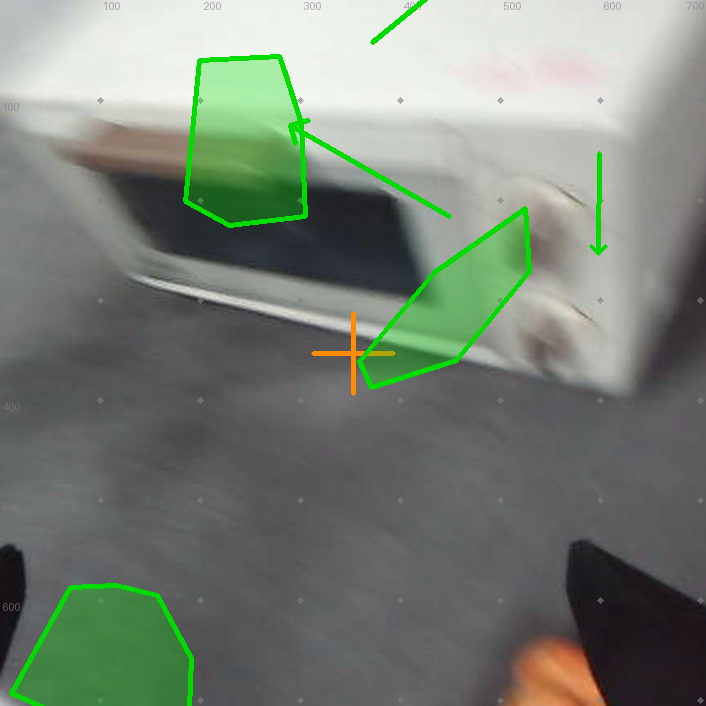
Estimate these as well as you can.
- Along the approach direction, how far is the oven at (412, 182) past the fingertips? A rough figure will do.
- The remaining forward travel before the fingers are even with the oven at (412, 182) is 22 cm.
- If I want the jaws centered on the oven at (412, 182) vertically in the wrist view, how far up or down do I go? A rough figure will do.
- Relative to where the jaws point in the wrist view, the oven at (412, 182) is 4 cm up.
